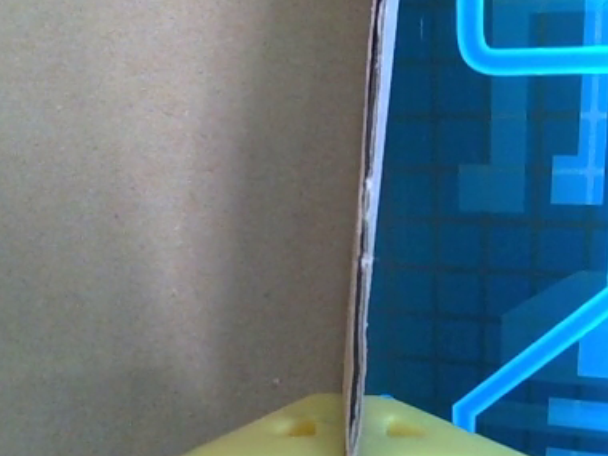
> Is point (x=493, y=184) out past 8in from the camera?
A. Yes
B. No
A
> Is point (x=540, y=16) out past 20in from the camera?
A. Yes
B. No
B
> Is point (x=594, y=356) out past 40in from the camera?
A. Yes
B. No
B
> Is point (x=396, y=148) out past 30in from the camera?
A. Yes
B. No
B
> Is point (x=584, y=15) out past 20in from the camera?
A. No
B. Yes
A
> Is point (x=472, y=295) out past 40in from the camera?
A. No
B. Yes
A
